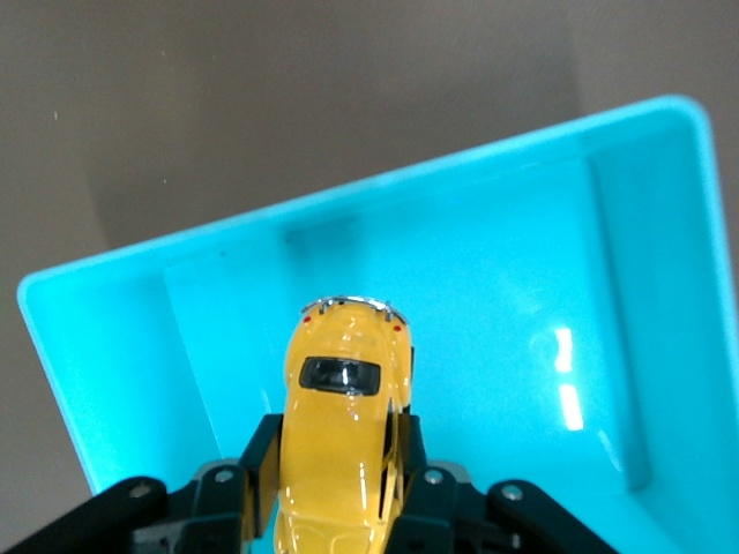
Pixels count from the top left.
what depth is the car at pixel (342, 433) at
14 cm.

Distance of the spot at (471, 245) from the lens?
Around 28 cm.

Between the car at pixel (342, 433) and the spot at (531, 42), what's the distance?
Somewhere around 24 cm.

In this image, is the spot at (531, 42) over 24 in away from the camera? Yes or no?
No.

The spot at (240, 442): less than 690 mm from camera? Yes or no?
Yes.

